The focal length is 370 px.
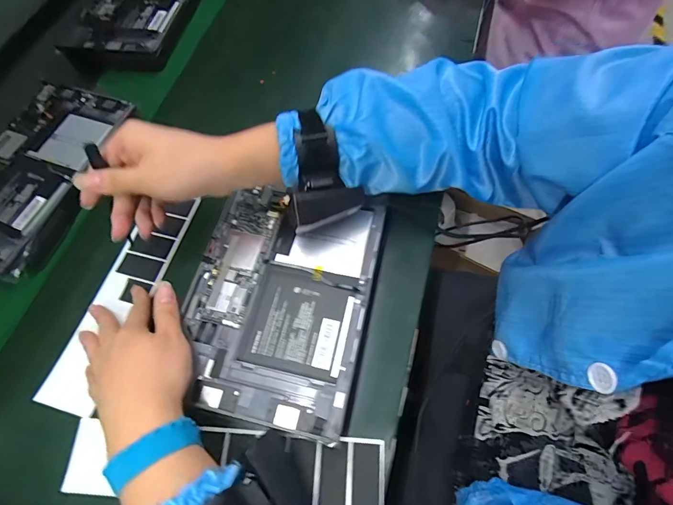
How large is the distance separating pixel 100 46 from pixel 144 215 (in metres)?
0.37

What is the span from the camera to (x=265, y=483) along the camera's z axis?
0.27 metres

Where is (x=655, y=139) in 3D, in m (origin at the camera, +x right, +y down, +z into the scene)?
(0.183, -0.064, 0.210)

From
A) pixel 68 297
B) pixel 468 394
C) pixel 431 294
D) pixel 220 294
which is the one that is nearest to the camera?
pixel 220 294

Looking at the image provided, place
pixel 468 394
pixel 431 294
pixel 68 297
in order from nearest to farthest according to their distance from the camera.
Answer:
1. pixel 68 297
2. pixel 468 394
3. pixel 431 294

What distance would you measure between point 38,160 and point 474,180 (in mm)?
510

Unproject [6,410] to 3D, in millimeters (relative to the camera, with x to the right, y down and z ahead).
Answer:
(-307, 147, 340)

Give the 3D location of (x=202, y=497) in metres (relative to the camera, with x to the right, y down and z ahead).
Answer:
(-0.085, 0.154, 0.230)

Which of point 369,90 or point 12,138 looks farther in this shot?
point 12,138

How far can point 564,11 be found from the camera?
26.38 inches

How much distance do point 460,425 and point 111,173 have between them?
44.1 centimetres

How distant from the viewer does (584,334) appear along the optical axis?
0.26 meters

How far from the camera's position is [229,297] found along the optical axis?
34.6 cm

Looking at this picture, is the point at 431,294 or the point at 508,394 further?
the point at 431,294

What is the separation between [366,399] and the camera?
325 millimetres

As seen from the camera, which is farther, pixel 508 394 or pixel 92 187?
pixel 508 394

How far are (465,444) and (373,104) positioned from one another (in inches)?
14.77

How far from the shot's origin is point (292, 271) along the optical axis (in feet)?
1.16

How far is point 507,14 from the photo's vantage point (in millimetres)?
748

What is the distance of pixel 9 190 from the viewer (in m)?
0.43

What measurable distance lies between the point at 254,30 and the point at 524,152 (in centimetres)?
47.4

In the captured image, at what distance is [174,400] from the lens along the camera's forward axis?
27.2 cm

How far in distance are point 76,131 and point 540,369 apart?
58.2 cm
